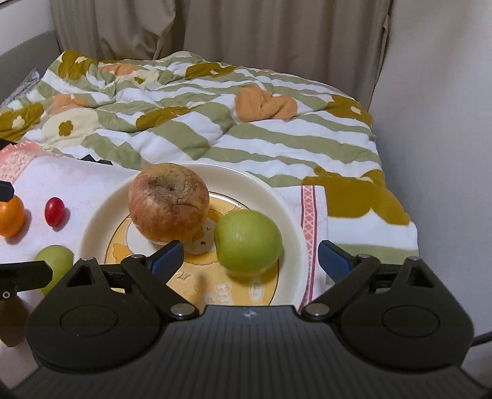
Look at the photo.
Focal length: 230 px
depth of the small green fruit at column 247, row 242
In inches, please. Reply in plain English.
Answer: The small green fruit at column 247, row 242 lies at roughly 6.4 in from the camera.
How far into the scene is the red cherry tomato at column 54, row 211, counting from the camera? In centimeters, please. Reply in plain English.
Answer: From the lens, the red cherry tomato at column 54, row 211 is about 19.1 cm away.
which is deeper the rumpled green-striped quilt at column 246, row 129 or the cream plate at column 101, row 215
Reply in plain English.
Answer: As for the rumpled green-striped quilt at column 246, row 129 and the cream plate at column 101, row 215, the farther away is the rumpled green-striped quilt.
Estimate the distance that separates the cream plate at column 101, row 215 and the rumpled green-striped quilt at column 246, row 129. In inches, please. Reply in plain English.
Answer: Taking depth into account, the cream plate at column 101, row 215 and the rumpled green-striped quilt at column 246, row 129 are 22.1 in apart.
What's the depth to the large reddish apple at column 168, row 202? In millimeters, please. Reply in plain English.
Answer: The z-distance from the camera to the large reddish apple at column 168, row 202 is 163 mm.
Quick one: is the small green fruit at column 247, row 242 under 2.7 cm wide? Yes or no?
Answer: No
